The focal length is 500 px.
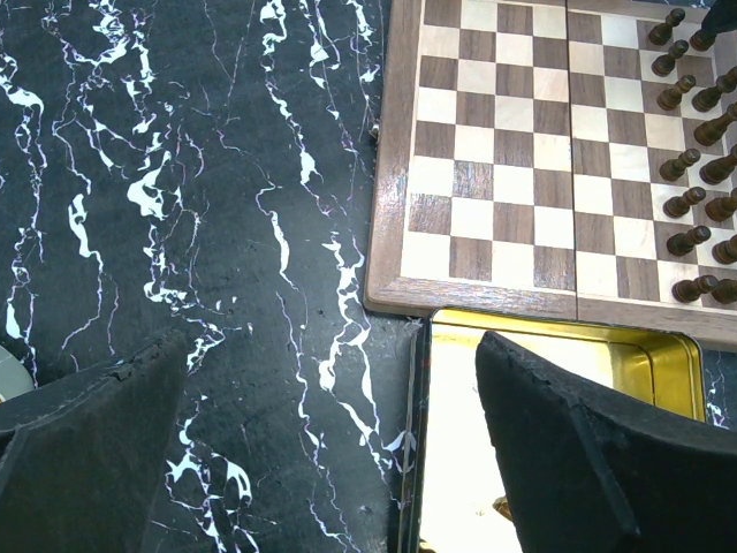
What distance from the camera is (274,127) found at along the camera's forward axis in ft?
1.30

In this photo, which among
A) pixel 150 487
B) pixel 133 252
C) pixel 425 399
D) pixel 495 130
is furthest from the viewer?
pixel 495 130

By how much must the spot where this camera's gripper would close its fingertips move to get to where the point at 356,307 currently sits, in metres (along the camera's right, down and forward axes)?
(0.003, 0.003, 0.210)

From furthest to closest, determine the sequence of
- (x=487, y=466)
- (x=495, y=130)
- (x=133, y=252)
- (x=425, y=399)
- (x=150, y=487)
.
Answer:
(x=495, y=130) > (x=133, y=252) > (x=487, y=466) > (x=425, y=399) > (x=150, y=487)

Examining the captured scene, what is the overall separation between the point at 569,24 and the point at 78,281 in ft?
1.43

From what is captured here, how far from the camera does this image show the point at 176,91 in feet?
1.31

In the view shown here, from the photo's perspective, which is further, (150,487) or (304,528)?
(304,528)

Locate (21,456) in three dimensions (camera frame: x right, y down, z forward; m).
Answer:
(-0.050, 0.026, 0.067)

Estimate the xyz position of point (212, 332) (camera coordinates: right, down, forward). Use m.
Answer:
(-0.110, 0.039, 0.344)

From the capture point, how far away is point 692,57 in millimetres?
420

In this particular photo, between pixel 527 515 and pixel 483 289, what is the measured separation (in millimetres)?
240

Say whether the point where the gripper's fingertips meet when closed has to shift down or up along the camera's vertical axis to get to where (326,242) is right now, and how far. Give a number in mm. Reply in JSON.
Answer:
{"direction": "up", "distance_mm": 44}

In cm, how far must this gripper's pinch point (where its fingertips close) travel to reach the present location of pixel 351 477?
20.8

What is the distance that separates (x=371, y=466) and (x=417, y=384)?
0.212ft

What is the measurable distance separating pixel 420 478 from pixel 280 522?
0.10 m

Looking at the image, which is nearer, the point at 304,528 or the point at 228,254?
the point at 304,528

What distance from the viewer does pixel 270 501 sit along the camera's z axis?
0.32m

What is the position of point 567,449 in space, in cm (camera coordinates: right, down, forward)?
(3.6, 3.2, 9.3)

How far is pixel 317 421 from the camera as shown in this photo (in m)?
0.33

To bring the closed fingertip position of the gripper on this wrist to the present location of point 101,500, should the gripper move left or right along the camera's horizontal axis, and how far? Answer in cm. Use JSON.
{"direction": "left", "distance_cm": 4.0}

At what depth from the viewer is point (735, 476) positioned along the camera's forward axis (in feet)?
0.18

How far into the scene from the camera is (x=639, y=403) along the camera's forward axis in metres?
0.09

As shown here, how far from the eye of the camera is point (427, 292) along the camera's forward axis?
1.116ft

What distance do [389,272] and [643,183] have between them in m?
0.20

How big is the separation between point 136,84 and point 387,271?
0.861 ft

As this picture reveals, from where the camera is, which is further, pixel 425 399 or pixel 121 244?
pixel 121 244

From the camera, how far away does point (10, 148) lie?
0.37 m
